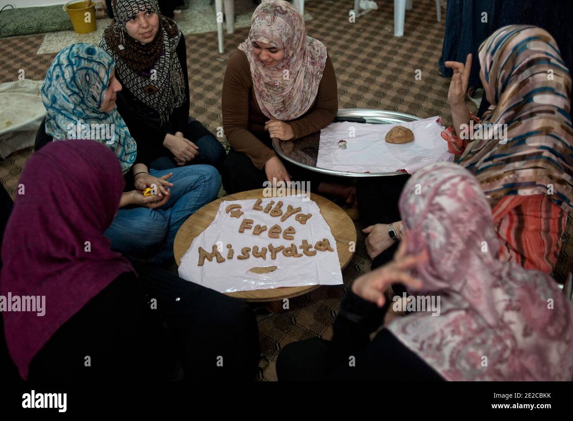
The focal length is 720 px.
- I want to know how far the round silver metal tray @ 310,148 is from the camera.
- 2.67 metres.
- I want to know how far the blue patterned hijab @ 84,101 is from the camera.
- 2.32 metres.
